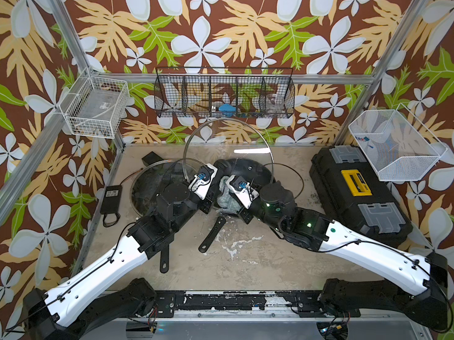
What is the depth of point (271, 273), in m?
0.828
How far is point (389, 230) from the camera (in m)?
0.748
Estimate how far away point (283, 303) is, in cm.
76.7
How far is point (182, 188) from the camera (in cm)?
51.8
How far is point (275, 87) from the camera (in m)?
0.968
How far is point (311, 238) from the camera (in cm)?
48.3
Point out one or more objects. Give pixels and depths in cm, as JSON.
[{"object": "white mesh basket", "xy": [398, 147], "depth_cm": 83.5}, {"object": "white wire basket", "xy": [96, 107], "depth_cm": 87.4}, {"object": "black wire basket", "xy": [211, 92], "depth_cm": 99.0}, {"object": "black power adapter", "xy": [111, 204], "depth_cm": 99.8}, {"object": "black base rail", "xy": [242, 303], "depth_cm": 76.7}]
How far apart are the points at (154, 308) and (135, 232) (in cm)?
40.2
